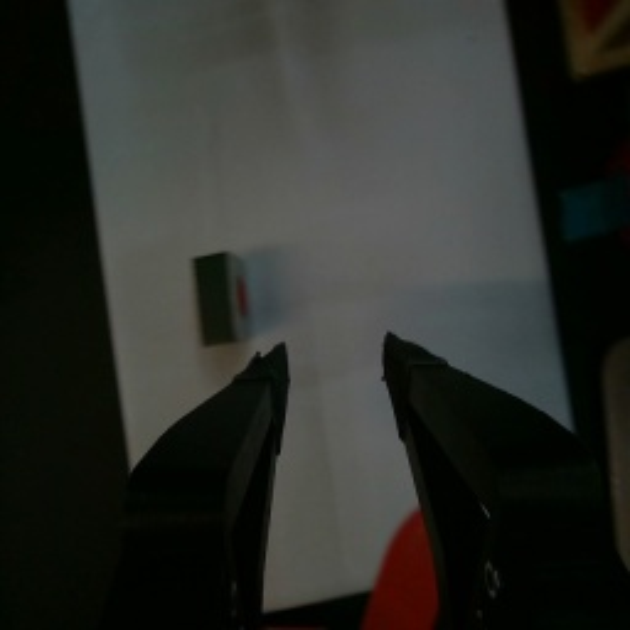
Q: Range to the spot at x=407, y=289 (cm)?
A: 23.4 centimetres
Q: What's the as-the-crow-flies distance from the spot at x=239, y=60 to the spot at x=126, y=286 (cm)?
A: 12.9 centimetres
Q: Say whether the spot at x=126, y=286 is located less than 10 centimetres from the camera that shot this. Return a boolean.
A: False
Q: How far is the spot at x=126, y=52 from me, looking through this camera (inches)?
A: 9.7 inches
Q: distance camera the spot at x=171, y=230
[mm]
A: 242 millimetres
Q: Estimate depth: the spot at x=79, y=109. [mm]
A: 247 millimetres
